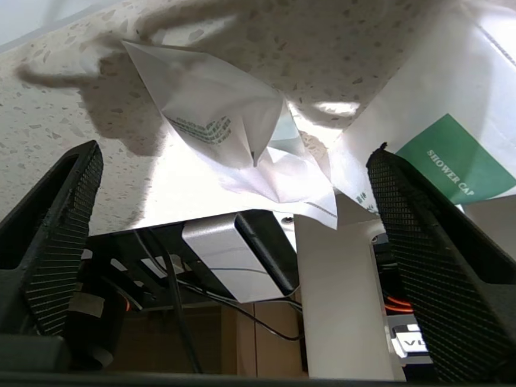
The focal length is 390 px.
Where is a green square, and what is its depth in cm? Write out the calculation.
Location: (447, 155)
Opposite edges: (421, 132), (489, 198)
Apparent size = sqrt((489 - 421)^2 + (198 - 132)^2) = 95 px
Physical size ≈ 2.7 cm
Distance = focal length * physical size / apparent size = 390 * 2.7 / 95 = 11.1 cm
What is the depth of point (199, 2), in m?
0.11
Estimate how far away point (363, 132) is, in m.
0.14
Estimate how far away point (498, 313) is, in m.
0.07
